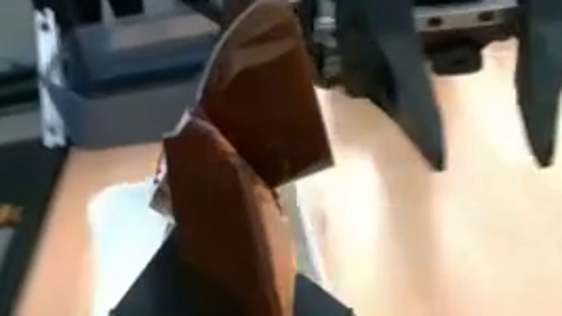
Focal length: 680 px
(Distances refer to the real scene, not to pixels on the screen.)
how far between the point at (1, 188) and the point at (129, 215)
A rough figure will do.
30 centimetres
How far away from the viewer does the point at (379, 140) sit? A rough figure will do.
62 centimetres
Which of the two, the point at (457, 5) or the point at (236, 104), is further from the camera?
the point at (457, 5)
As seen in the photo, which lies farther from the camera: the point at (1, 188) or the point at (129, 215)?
the point at (1, 188)
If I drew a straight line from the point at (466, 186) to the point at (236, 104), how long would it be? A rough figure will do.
48 centimetres
